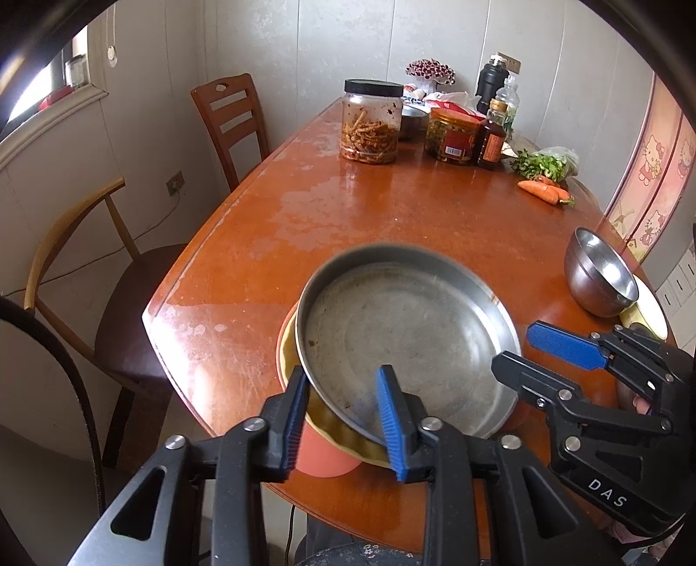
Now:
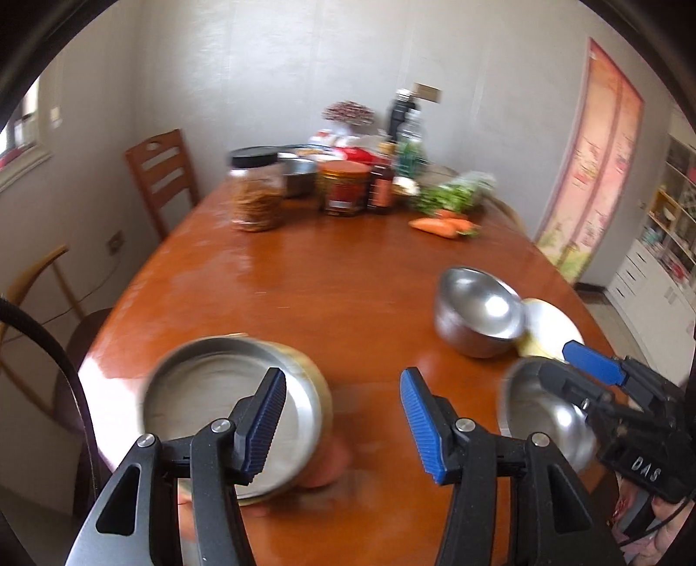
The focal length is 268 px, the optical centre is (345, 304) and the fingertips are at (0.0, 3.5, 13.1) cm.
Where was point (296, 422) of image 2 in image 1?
[492, 350]
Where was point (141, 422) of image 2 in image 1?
[298, 345]
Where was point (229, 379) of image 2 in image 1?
[407, 299]
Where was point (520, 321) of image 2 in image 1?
[635, 290]
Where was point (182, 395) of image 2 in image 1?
[343, 318]
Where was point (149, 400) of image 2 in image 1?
[307, 321]
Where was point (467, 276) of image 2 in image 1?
[592, 240]
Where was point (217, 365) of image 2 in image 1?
[386, 283]
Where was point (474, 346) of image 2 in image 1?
[603, 303]
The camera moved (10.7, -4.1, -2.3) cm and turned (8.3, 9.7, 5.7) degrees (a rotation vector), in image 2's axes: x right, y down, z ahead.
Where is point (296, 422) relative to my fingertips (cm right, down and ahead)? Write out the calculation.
Same point in image 1: (492, 350)
Lens distortion: too large to triangulate
Depth ≈ 18.7 cm
Right of the camera ≈ -3.7 cm
Down from the camera ≈ 9.0 cm
From the fingertips = (right, down, depth) − fingertips = (-3.7, 9.0, 18.7) − (0.0, 3.5, 13.1) = (-3.7, 5.5, 5.6) cm
Between the fingers? no
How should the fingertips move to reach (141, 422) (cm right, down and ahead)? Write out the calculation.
Same point in image 1: (298, 345)
Lens distortion: too large to triangulate
Depth ≈ 13.9 cm
Right of the camera ≈ -15.0 cm
Down from the camera ≈ 8.6 cm
From the fingertips = (right, down, depth) − fingertips = (-15.0, 8.6, 13.9) − (0.0, 3.5, 13.1) = (-15.0, 5.1, 0.8) cm
Between the fingers? no
